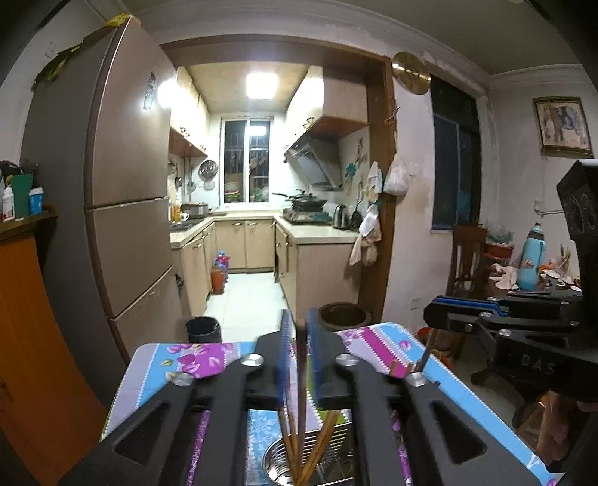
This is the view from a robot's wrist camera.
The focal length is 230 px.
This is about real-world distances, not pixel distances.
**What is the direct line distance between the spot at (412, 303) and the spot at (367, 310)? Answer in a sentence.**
They're about 36 centimetres apart.

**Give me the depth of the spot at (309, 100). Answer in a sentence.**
It's 164 centimetres away.

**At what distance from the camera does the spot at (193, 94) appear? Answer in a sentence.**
Its depth is about 179 centimetres.

